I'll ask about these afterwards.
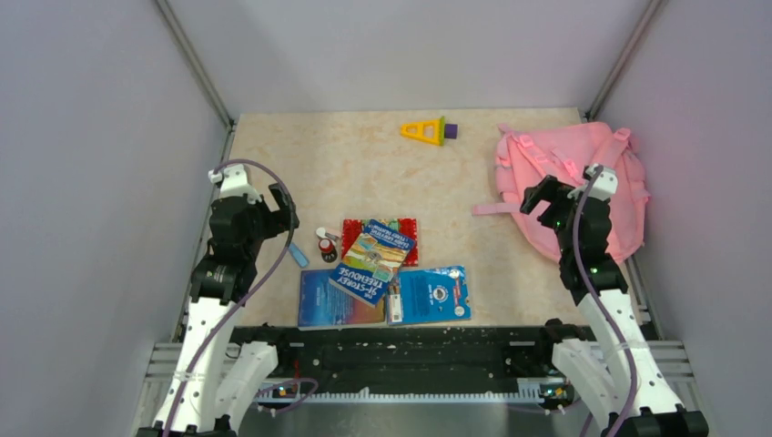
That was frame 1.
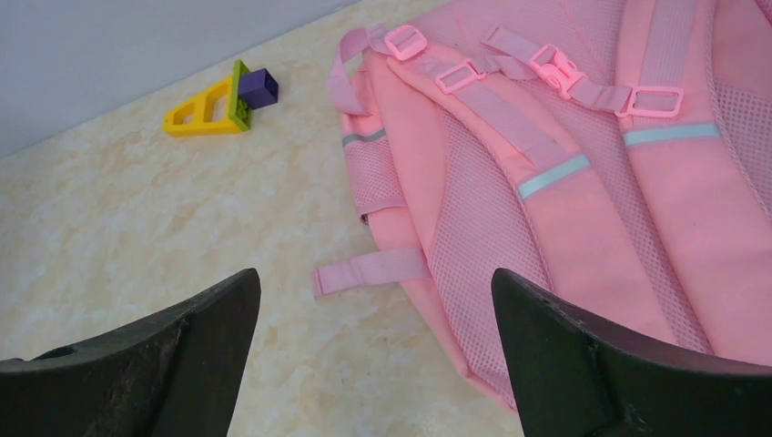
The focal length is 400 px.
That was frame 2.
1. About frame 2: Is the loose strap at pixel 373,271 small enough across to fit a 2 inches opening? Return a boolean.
true
